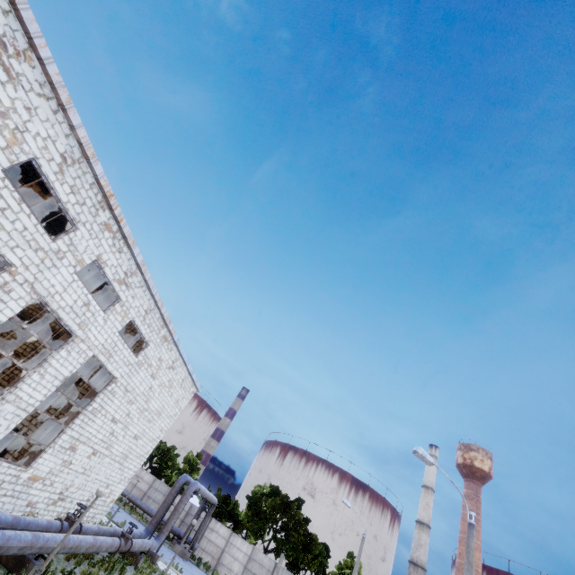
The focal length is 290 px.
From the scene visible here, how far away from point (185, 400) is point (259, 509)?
20847 mm

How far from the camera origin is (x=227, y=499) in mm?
37281

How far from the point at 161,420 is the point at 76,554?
945 cm

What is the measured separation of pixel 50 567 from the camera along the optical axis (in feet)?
38.7

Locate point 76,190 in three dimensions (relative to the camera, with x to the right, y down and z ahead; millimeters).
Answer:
(-8095, -3711, 11047)

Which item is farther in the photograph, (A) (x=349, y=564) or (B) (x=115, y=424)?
(A) (x=349, y=564)

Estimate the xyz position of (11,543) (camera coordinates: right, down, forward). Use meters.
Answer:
(-8.42, 7.79, 8.76)

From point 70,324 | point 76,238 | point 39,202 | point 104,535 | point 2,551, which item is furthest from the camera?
point 104,535

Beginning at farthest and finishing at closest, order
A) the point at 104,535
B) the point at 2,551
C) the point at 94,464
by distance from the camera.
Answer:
the point at 94,464, the point at 104,535, the point at 2,551

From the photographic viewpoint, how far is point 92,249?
40.9 feet

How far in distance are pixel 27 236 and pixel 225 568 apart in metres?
38.9

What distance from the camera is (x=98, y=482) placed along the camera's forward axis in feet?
61.2

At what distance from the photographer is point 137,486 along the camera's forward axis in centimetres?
3603

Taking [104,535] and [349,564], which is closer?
[104,535]

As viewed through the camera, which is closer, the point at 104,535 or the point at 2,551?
the point at 2,551

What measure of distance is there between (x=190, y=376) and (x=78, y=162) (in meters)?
18.6

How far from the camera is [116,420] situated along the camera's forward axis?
59.1 feet

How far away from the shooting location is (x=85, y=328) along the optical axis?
13617 millimetres

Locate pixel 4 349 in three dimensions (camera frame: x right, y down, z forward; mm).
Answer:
(-18348, 3984, 18609)

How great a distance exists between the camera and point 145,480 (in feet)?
120

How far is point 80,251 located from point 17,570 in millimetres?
11475

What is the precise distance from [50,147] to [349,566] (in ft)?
159

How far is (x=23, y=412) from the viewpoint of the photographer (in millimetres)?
12344
